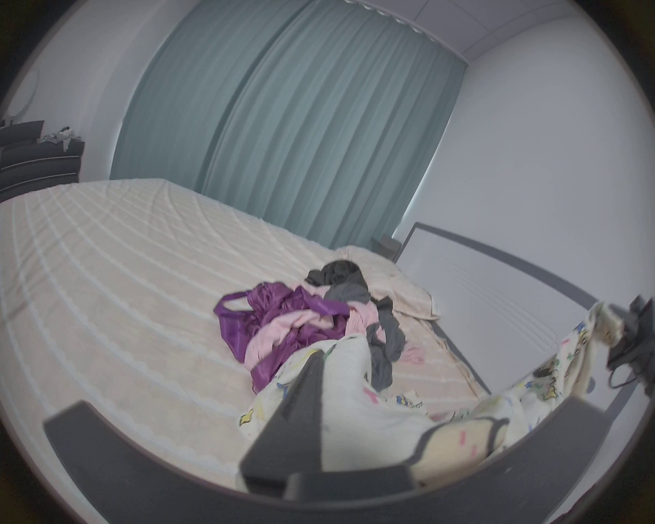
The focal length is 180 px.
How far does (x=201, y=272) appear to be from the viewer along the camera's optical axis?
402 mm

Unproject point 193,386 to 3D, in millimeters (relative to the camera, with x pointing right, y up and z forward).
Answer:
(-187, -175, 178)

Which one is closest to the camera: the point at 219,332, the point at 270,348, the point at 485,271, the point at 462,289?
the point at 270,348

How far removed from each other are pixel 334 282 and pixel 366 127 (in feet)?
4.52

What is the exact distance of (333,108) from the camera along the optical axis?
3.756 ft

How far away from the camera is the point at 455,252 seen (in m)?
0.79

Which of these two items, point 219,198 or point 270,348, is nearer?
point 270,348

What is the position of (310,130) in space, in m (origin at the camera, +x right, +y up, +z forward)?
(-0.130, 1.041, 1.208)

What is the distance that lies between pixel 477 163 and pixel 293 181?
4.318 ft

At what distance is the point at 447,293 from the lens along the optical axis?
2.447 ft

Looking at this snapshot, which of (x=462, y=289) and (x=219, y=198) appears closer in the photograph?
(x=462, y=289)

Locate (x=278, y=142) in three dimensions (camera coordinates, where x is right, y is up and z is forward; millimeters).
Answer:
(-386, 952, 1222)

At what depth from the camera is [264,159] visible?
4.145 ft

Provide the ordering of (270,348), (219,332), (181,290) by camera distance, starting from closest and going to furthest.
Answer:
(270,348) → (219,332) → (181,290)

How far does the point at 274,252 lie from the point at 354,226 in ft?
3.35

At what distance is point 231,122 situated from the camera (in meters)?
1.12

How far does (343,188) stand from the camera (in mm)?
1385

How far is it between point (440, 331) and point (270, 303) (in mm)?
752

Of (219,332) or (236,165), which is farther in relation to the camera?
(236,165)

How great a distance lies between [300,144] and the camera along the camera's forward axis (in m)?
1.24

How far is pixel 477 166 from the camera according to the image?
2.642 ft

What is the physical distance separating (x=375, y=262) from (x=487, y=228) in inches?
24.79

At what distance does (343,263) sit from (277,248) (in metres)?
0.35
